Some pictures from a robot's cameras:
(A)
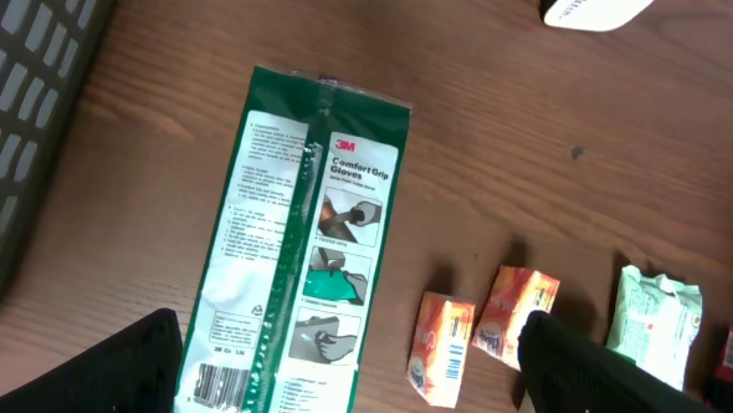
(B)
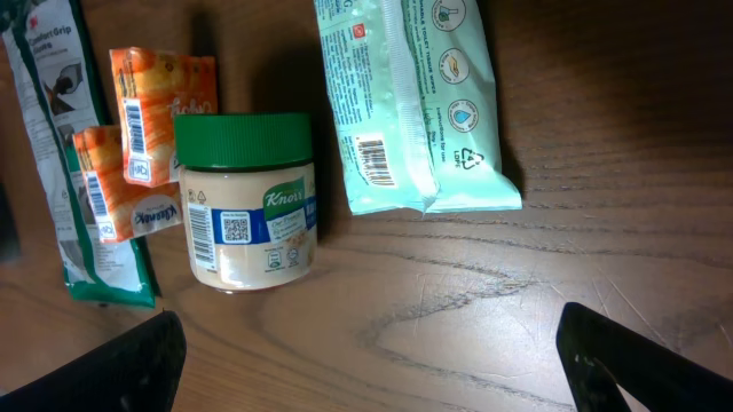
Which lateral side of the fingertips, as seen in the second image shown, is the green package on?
Left
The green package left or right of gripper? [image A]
Right
